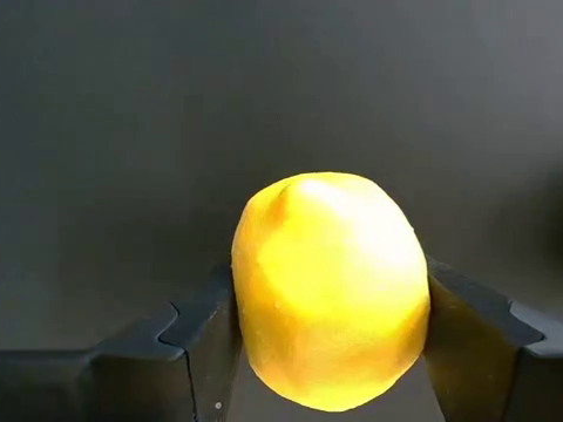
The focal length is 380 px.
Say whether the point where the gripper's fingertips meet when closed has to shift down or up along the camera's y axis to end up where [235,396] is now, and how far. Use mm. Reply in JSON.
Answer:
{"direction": "down", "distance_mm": 46}

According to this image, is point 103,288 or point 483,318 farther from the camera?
point 103,288

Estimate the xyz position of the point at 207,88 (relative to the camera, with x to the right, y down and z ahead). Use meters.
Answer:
(-0.024, -0.040, 0.125)

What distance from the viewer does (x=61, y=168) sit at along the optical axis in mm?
127

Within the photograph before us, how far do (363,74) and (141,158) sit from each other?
0.078 meters

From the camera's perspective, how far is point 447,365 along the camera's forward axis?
0.262ft

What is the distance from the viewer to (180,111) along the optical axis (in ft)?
0.413

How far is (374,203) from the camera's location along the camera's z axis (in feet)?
0.269

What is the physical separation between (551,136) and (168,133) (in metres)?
0.131

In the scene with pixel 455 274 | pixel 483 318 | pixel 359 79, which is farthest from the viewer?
pixel 359 79

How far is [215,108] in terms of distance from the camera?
4.95 inches

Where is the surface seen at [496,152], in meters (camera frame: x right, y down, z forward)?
(0.074, -0.020, 0.127)

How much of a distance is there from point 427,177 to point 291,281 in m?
0.075

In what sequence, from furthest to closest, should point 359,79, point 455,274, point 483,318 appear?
1. point 359,79
2. point 455,274
3. point 483,318

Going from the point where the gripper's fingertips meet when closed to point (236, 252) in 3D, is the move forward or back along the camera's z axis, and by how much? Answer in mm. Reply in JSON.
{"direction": "back", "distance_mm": 22}

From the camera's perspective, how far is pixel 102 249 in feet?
0.423

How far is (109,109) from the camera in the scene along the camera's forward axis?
0.126m

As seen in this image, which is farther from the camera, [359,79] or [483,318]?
[359,79]

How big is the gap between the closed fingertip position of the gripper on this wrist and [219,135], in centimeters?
6.0

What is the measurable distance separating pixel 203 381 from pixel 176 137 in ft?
0.272

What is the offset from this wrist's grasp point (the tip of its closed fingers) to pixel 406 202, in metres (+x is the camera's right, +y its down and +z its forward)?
(0.027, -0.022, 0.019)

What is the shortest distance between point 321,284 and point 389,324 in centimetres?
1.6

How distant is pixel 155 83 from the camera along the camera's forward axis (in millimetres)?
125

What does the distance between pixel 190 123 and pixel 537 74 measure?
0.119 metres

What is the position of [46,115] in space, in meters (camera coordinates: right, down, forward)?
(-0.076, -0.031, 0.126)

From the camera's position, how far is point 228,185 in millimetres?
127
